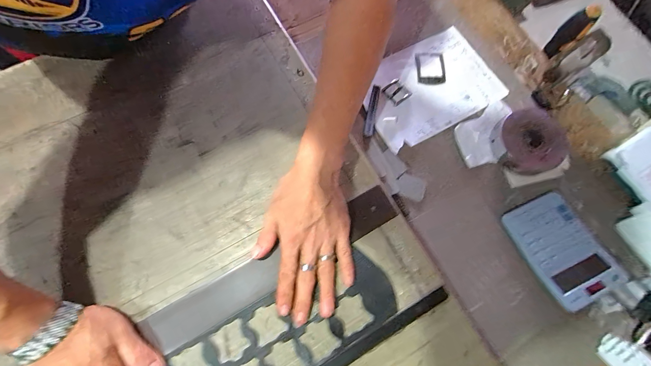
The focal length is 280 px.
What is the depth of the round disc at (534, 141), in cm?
38.6
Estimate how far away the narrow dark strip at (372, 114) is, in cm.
41.3
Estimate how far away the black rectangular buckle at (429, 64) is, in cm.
43.0
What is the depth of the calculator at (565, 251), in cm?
35.8
